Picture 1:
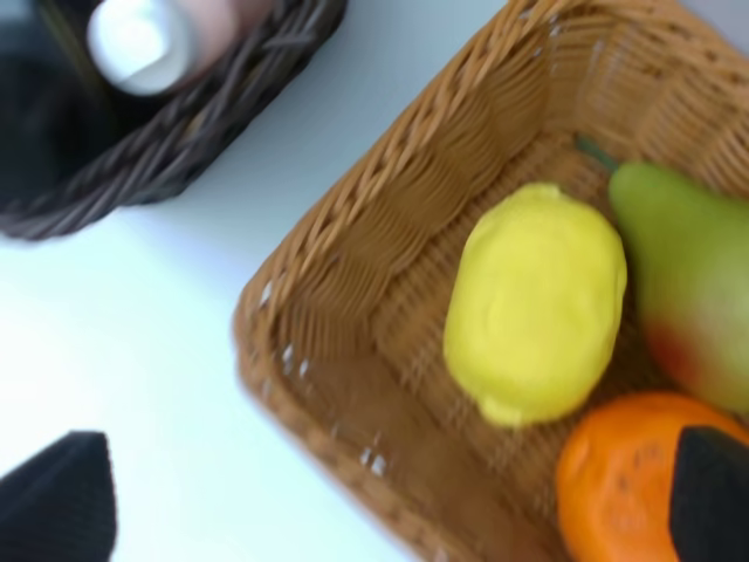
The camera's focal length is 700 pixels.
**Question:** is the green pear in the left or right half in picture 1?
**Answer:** right

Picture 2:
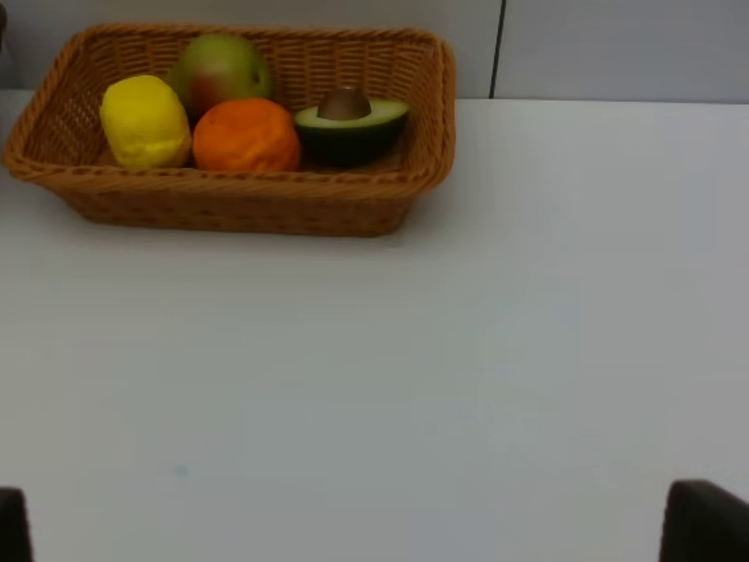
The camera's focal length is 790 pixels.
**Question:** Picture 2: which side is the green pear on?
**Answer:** left

